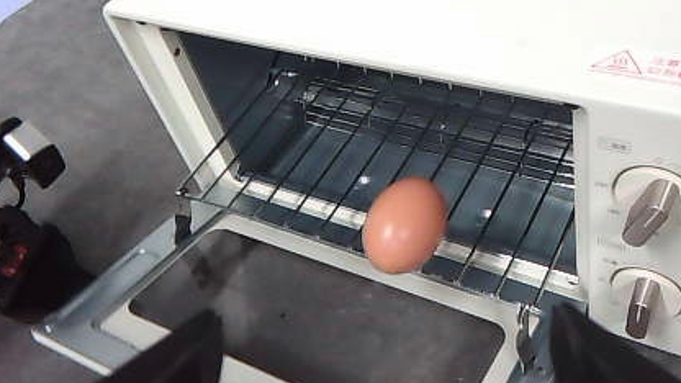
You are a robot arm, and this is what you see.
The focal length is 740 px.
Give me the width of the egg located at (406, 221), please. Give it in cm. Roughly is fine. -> 4 centimetres
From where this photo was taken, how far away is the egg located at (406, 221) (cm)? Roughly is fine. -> 40 centimetres
